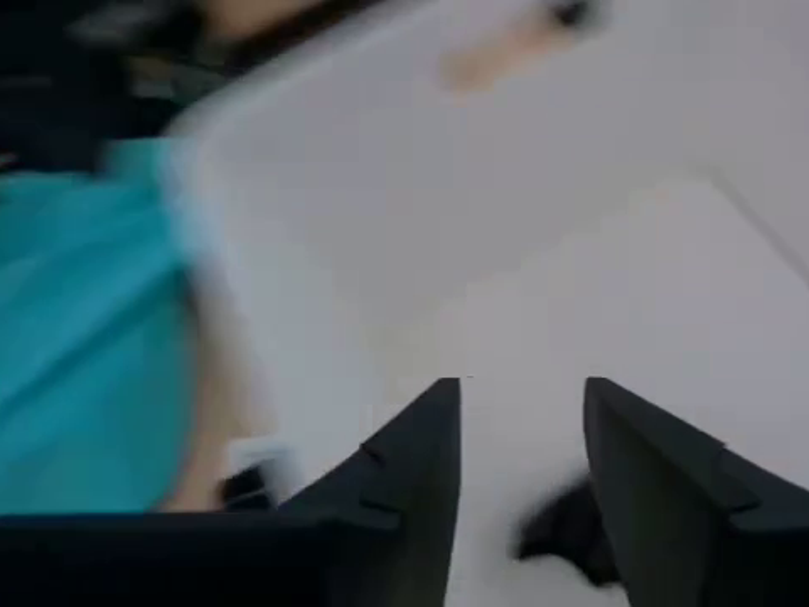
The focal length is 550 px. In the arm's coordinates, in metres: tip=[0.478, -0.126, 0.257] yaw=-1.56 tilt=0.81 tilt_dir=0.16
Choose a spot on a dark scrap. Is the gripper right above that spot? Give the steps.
Dark scrap: pixel (565, 531)
Spot straight below the gripper: (549, 508)
Offset right in the picture ~ 0.008 m
Offset up in the picture ~ -0.013 m
Picture right, in the arm's axes = (cos(yaw), sin(yaw)) = (cos(-1.56), sin(-1.56)) = (0.011, -1.000)
Picture up, in the arm's axes = (-sin(yaw), cos(yaw)) = (1.000, 0.011)
Move = offset right * picture right + offset up * picture up = 0.008 * (0.011, -1.000) + (-0.013) * (1.000, 0.011) = (-0.013, -0.008) m
New position = tip + move = (0.478, -0.126) + (-0.013, -0.008) = (0.465, -0.134) m
Distance to move = sqrt((-0.013)**2 + (-0.008)**2) = 0.015 m
Lined up (within 0.02 m)? 0.015 < 0.02, so yes
